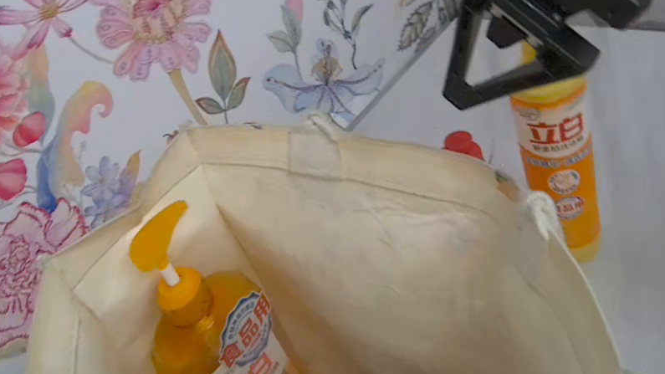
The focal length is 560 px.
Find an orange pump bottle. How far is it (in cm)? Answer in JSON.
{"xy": [225, 365], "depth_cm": 38.2}
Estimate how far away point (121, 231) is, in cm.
37.0
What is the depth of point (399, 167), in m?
0.336
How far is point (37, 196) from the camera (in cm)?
60.1
